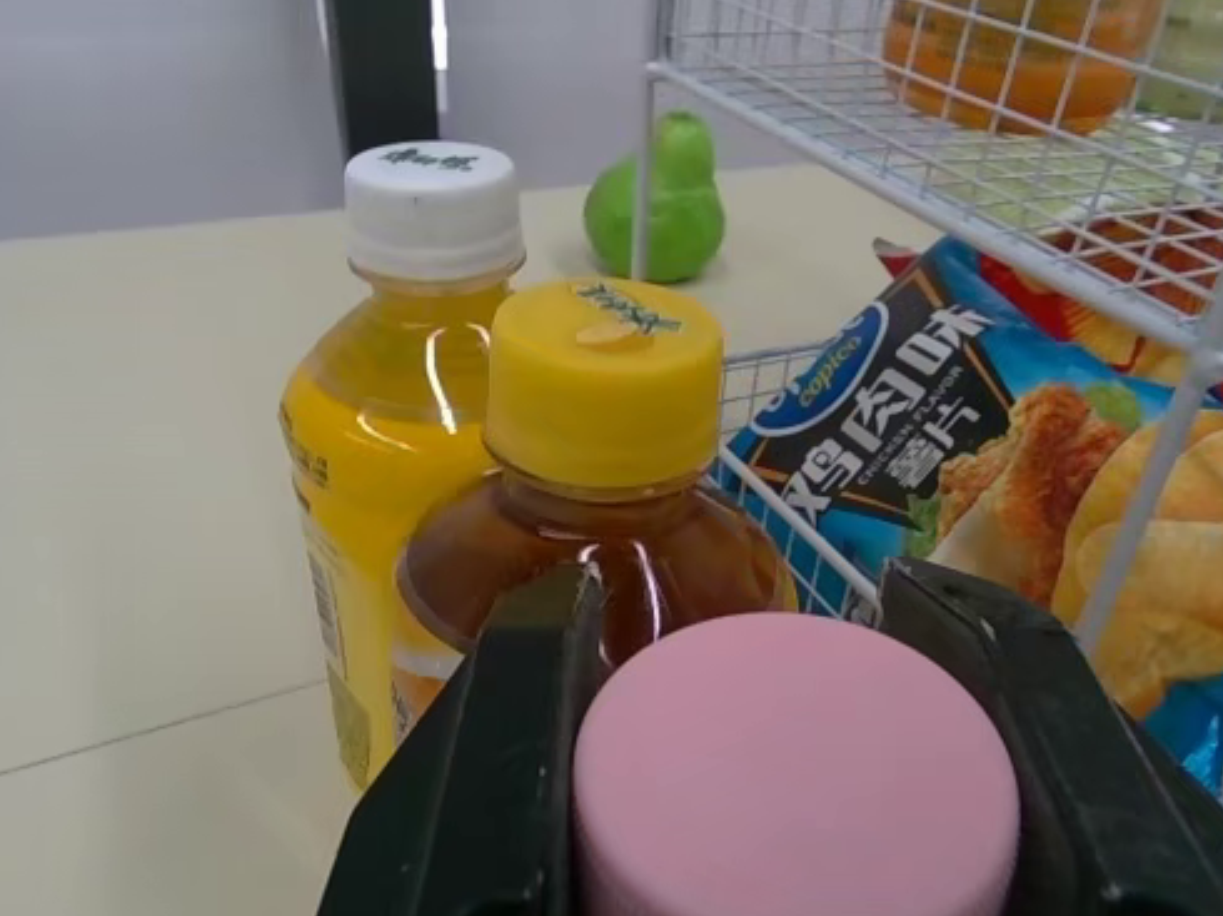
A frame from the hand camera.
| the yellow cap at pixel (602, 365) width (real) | 2.7 cm |
